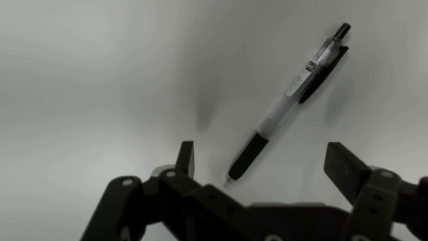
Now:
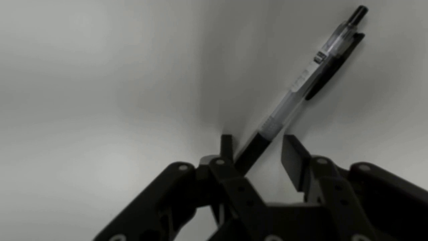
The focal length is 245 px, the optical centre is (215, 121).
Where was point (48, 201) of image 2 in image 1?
[60, 197]
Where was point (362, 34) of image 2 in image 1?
[346, 47]
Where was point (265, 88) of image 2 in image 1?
[264, 92]
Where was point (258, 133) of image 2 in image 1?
[257, 133]
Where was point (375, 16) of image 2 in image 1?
[357, 31]
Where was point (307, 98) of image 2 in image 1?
[300, 102]
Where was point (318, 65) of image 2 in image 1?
[310, 72]
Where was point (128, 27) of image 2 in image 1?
[145, 37]
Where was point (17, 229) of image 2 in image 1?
[28, 225]
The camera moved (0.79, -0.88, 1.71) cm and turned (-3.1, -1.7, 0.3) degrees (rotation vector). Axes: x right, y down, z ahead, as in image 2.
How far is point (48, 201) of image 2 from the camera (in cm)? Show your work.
Same point in image 1: (60, 197)
Lens distortion: small
With the camera's turn undone = (60, 197) rotated by (3.1, 1.7, -0.3) degrees = (73, 182)
Disparity in x = 73 - 48 = 25 px
Pixels from centre = 73 - 215 = -142 px
Depth = (focal length * move right - pixels from centre * move ahead) / disparity = (245 * 0.79 - (-142) * 1.71) / 25 = (193.55 - (-242.82)) / 25 = 436.37 / 25 = 17.5 cm
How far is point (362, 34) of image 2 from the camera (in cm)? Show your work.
Same point in image 1: (346, 47)
Lens distortion: small
With the camera's turn undone = (346, 47) rotated by (3.1, 1.7, -0.3) degrees = (358, 30)
Disparity in x = 358 - 362 = -4 px, too small to triangulate
Depth ≈ 13.7 cm
